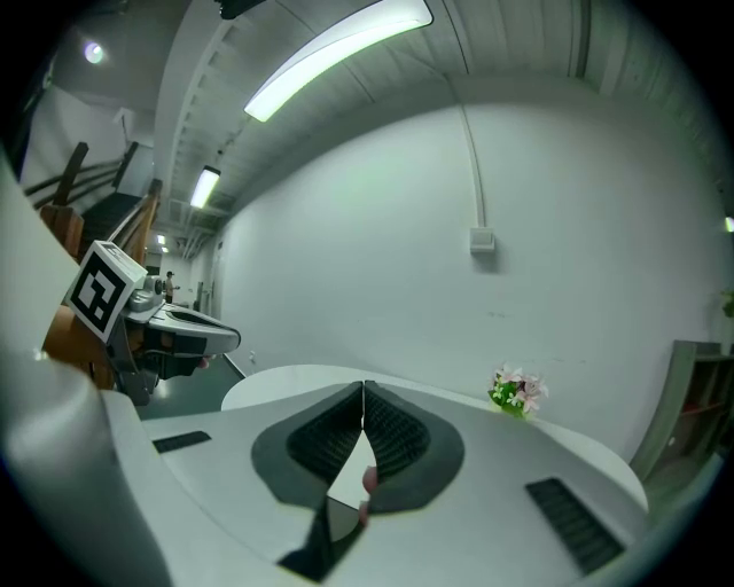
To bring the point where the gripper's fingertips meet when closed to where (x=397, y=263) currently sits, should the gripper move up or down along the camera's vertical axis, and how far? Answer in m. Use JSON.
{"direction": "up", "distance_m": 0.197}

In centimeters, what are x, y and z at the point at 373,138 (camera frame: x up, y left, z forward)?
(101.1, -4.9, 89.4)

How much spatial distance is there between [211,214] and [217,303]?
1.931 m

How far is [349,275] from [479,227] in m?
0.634

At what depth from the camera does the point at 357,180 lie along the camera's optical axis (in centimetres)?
92.8

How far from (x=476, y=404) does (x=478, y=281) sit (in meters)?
0.441

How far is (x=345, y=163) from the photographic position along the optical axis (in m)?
1.001

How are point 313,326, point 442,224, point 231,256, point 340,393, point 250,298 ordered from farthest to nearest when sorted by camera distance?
point 231,256
point 250,298
point 313,326
point 442,224
point 340,393

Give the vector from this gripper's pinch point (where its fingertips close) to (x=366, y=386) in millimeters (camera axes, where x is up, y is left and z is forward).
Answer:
(-3, -7, -7)

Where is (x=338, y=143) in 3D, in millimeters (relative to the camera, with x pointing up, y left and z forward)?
(1151, 203, 1068)

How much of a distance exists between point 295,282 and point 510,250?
1210mm

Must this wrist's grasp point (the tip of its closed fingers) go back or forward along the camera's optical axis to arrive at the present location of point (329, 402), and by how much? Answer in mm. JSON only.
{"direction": "back", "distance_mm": 26}

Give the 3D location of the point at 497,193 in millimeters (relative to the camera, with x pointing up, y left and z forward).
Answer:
(405, -520, 533)

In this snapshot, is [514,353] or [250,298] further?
[250,298]

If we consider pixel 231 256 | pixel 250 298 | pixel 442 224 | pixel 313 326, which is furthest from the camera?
pixel 231 256

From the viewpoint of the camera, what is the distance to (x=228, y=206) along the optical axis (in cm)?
261.5

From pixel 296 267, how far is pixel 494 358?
1228 mm

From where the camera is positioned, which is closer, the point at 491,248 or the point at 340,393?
the point at 340,393

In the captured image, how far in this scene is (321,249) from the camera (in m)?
1.041

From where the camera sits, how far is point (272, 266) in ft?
4.517

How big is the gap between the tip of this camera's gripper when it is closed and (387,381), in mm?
650

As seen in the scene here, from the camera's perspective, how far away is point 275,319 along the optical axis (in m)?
1.286

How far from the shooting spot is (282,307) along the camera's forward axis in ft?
4.066

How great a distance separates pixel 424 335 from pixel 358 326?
327 millimetres

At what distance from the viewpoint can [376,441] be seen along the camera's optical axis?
0.286 feet

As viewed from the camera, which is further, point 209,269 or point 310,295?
point 209,269

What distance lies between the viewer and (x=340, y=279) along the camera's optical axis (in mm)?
937
